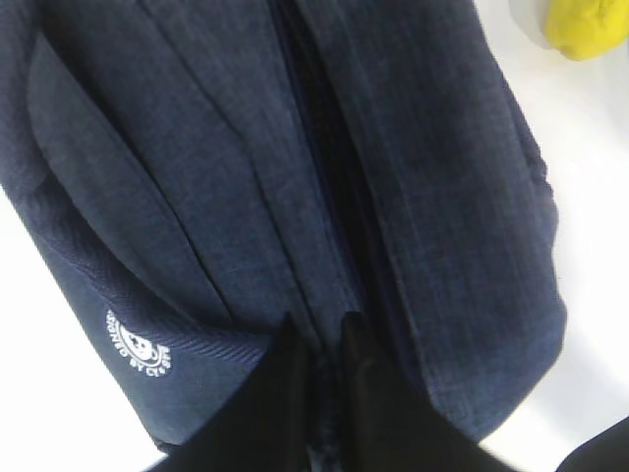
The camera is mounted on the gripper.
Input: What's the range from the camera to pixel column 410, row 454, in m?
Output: Around 0.064 m
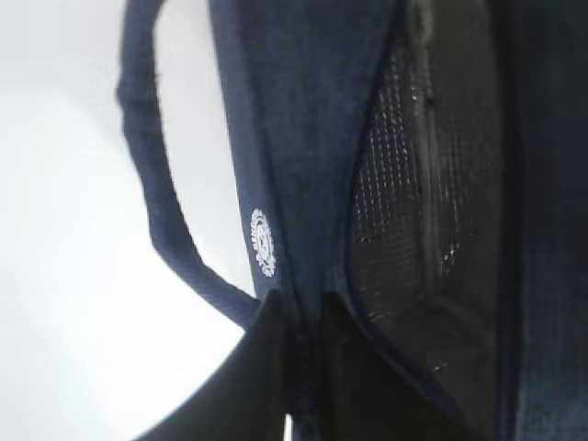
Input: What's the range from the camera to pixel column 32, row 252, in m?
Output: Around 0.330 m
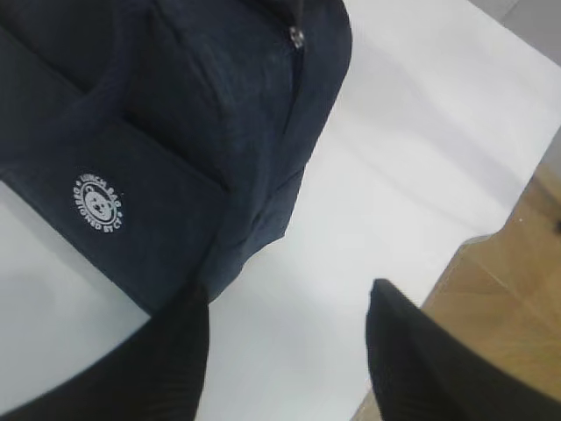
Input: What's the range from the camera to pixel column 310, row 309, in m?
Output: Around 0.329 m
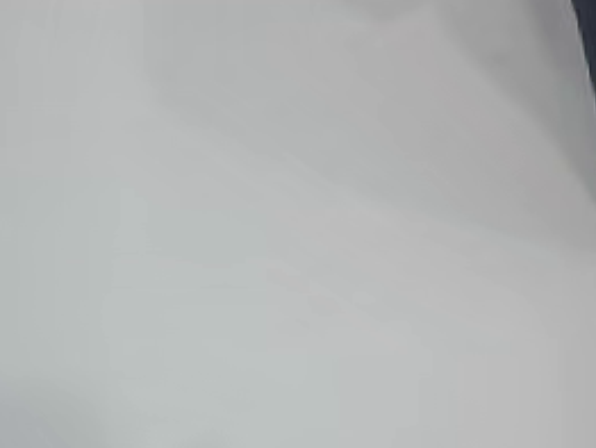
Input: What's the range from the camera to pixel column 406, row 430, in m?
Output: Around 0.403 m
